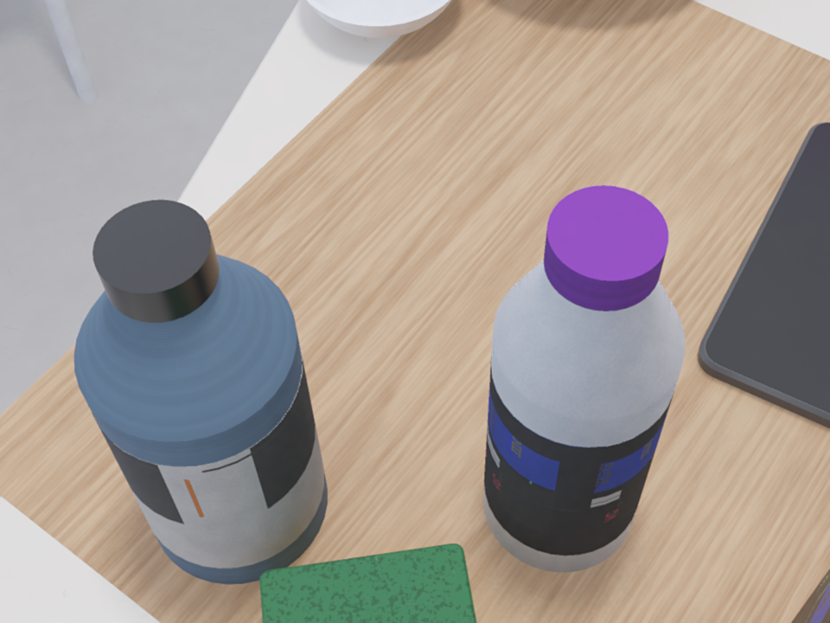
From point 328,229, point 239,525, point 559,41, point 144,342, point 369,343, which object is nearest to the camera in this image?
point 144,342

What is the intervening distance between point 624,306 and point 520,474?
0.08m

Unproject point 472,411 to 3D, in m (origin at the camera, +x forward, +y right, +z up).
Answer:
(0.437, 0.022, -0.038)

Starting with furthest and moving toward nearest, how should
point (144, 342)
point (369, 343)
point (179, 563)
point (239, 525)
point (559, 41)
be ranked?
point (559, 41), point (369, 343), point (179, 563), point (239, 525), point (144, 342)

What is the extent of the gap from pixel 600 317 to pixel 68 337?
4.566ft

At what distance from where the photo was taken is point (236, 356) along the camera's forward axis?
0.31m

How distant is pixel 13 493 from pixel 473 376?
175mm

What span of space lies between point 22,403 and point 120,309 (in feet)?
0.55

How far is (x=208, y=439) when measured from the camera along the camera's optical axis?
1.038 ft

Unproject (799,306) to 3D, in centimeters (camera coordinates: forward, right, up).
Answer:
(45.0, 14.9, 0.2)

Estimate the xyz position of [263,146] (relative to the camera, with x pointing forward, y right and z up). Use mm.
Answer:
(515, -67, 73)

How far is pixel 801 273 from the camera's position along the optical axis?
0.46m

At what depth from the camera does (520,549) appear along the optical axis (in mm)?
396

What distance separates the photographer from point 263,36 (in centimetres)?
191.0

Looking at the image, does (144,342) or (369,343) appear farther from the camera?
(369,343)

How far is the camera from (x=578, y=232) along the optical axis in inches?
11.31

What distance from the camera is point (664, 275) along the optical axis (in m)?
0.47

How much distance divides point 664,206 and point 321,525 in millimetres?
200

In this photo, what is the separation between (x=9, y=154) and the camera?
1.78 metres

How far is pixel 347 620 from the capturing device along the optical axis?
36.2 cm

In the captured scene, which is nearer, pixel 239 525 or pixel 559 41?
pixel 239 525

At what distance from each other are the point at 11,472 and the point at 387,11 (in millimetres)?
276

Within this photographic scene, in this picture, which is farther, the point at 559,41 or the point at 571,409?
the point at 559,41
